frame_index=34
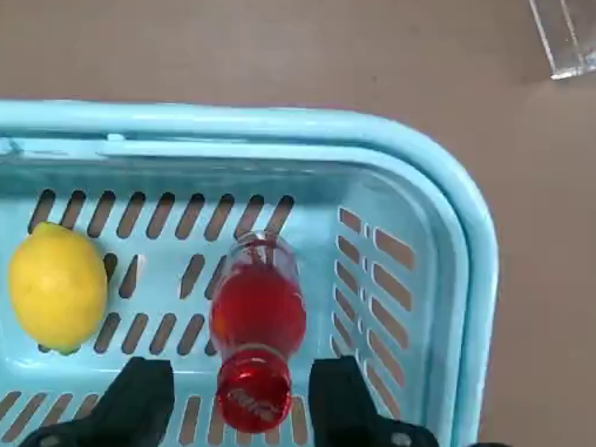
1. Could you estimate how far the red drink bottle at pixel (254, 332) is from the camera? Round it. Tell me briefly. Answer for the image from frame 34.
0.20 meters or so.
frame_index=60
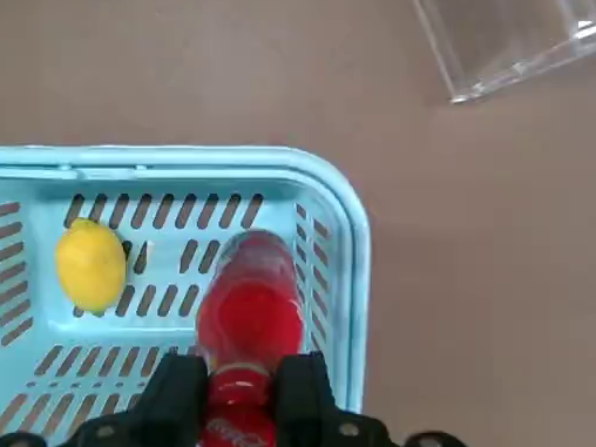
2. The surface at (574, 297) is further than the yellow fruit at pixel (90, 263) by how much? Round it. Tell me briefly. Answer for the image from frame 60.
By about 0.11 meters.
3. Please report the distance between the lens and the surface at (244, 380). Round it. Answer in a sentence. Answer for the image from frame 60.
Its depth is about 0.13 meters.
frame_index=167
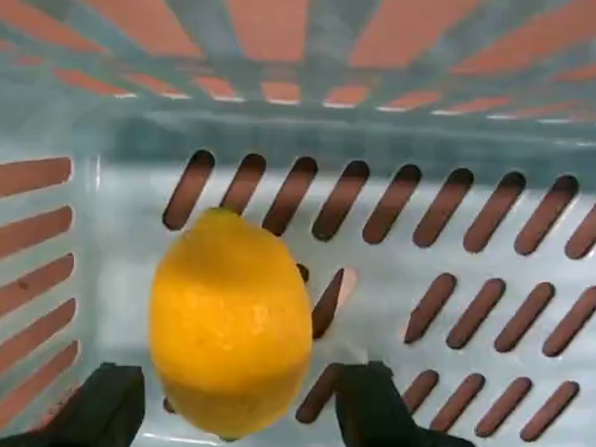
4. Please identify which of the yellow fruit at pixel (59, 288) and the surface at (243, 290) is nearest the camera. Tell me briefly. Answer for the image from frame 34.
The surface at (243, 290), I think.
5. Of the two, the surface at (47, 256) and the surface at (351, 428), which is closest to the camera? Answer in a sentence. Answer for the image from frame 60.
The surface at (351, 428) is closer.
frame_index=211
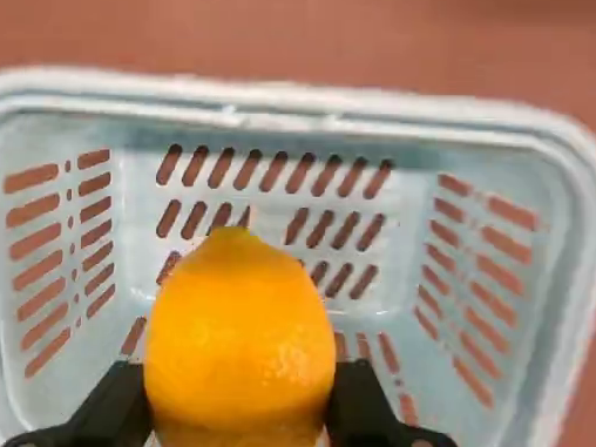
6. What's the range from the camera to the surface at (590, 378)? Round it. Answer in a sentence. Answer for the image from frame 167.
I'd say 0.21 meters.
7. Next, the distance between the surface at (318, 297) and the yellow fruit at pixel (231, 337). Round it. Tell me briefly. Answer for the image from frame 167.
Straight line: 0.07 meters.
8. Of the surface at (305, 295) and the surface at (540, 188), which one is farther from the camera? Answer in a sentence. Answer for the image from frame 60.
The surface at (540, 188) lies farther out.
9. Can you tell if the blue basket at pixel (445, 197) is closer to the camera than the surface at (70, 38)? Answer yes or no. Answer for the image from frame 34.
Yes.
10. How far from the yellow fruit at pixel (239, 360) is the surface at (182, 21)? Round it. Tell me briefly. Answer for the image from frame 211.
About 0.31 meters, straight-line.
